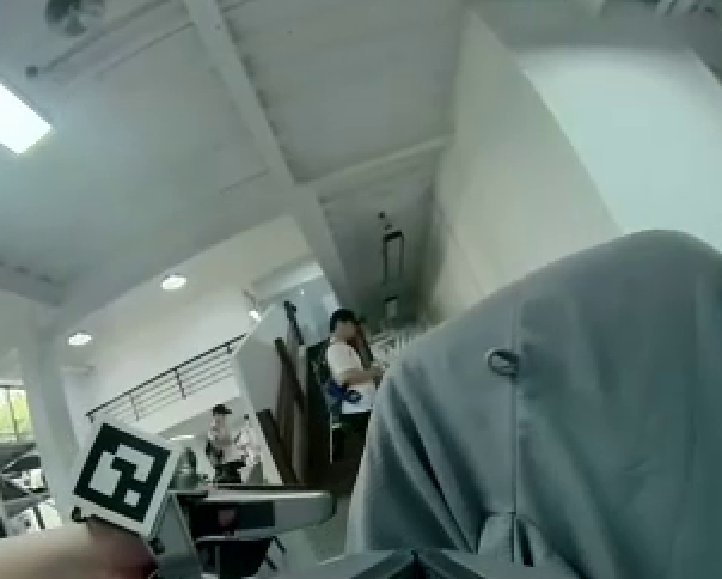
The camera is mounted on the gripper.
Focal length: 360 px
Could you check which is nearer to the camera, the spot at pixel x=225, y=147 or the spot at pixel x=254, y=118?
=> The spot at pixel x=254, y=118
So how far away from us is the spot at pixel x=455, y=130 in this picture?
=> 2.66 m
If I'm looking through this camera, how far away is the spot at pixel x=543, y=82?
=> 1.60 m
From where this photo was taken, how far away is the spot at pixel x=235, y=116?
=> 2.11 m
